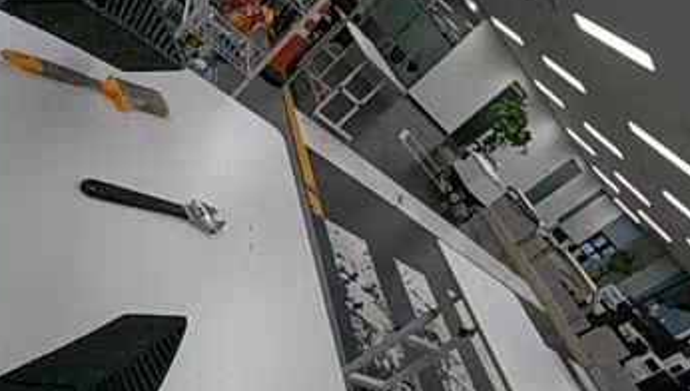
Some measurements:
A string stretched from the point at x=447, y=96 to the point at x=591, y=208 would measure 11.5 feet.
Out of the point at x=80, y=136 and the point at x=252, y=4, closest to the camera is the point at x=80, y=136.
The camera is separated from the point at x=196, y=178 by 2.2 feet.
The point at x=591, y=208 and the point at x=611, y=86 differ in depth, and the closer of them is the point at x=611, y=86.
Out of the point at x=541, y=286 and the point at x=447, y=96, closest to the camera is the point at x=541, y=286.
